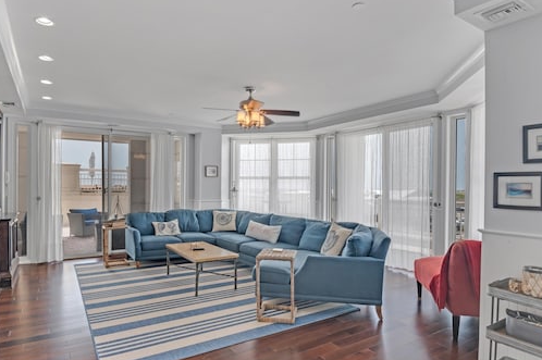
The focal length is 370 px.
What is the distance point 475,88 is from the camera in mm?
4251

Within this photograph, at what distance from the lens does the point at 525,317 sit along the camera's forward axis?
2.33 m

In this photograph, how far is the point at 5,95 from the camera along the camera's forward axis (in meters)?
4.27

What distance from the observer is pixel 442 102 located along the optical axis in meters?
4.88

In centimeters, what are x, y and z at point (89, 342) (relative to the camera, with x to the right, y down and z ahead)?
(-154, 137, 302)

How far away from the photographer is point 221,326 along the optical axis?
3.40 m

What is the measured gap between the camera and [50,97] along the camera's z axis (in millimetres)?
5323

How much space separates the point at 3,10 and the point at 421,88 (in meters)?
4.54

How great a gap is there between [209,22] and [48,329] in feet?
10.1

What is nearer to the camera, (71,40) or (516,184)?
(516,184)

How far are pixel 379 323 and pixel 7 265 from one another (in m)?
4.49

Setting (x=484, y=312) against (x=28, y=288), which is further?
(x=28, y=288)

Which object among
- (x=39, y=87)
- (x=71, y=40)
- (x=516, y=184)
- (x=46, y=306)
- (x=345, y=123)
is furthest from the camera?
(x=345, y=123)

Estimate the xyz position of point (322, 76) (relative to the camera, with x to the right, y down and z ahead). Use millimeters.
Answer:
(603, -1218, 4360)

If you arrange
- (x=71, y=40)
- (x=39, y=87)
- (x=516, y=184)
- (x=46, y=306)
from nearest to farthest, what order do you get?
(x=516, y=184) → (x=71, y=40) → (x=46, y=306) → (x=39, y=87)

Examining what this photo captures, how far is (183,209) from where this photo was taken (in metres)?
7.31

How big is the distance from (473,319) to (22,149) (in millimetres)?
6870

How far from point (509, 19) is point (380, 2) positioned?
32.8 inches

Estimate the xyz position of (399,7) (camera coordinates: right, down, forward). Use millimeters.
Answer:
(921, -1241, 2682)

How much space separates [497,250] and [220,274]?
3.43 metres

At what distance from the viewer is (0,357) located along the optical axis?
8.90 ft

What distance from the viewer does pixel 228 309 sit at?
12.7ft

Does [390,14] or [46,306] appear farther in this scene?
[46,306]
